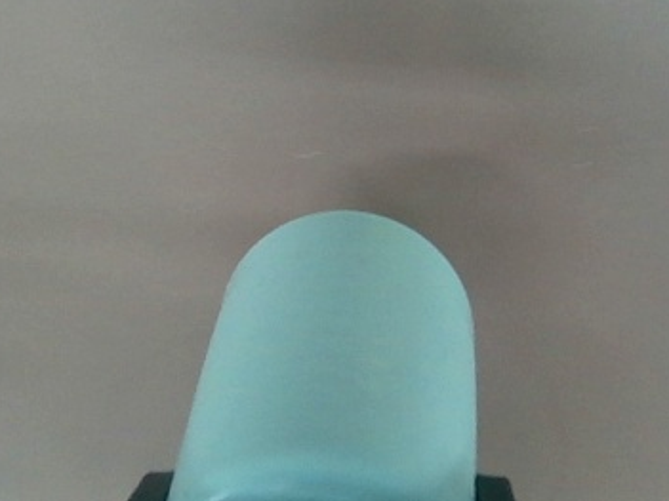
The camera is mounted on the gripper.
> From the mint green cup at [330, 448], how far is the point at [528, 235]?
208 mm.
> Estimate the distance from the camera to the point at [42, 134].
326 mm.
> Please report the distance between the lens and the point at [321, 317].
161 mm.
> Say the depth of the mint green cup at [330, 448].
130 mm.
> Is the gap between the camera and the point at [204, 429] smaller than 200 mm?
Yes.
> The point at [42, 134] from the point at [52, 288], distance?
76 mm.
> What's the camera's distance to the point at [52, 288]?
359 mm.
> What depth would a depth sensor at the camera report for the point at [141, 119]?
317 mm.
